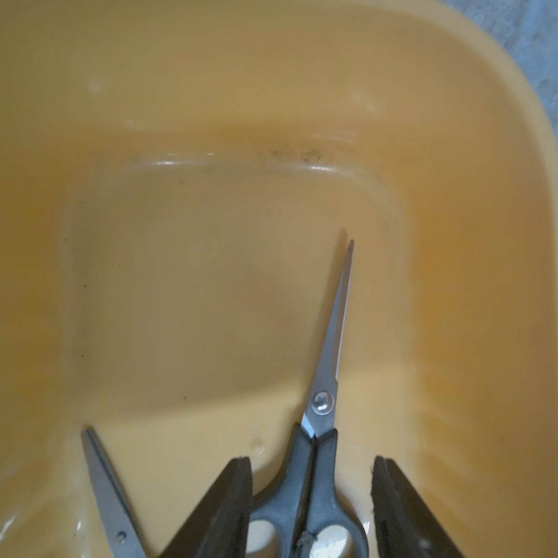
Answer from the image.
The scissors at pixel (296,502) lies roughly 3.7 cm from the fingertips.
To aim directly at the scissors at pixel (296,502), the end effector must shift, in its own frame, down.
